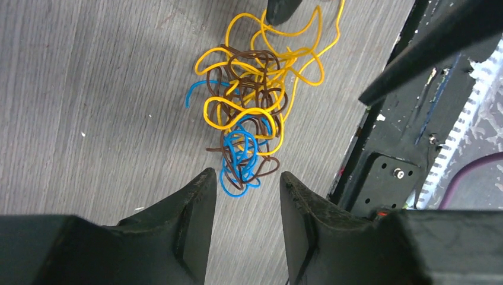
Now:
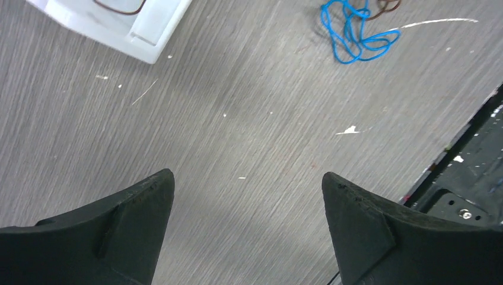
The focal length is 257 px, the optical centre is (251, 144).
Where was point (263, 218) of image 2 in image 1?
hidden
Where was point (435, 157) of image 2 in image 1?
[359, 121]
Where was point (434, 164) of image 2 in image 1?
[359, 128]
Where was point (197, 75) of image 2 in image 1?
[14, 86]
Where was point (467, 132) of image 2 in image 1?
[382, 86]
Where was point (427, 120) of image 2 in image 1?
[341, 82]
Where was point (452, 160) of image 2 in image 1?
[375, 120]
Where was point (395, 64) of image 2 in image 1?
[291, 22]
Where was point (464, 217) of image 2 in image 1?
[399, 176]
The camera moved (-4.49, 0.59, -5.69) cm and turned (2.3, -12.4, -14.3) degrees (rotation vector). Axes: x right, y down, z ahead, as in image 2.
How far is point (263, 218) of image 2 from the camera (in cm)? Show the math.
Match in image 1: hidden, so can't triangulate
Depth ≈ 29.1 cm
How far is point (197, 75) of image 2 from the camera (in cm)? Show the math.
Match in image 1: (14, 86)
Lens distortion: small
With the camera's turn undone = (14, 86) rotated by (-2.3, 12.4, 14.3) degrees = (118, 62)
Parallax in x = 118 - 197 = -79 px
Pixels from centre = 118 - 251 = -133 px
Depth = (focal length × move right - pixels from centre × move ahead) / parallax = (257 × (-4.49) - (-133) × (-5.69)) / (-79) = (-1153.93 - 756.77) / (-79) = -1910.7 / (-79) = 24.2 cm
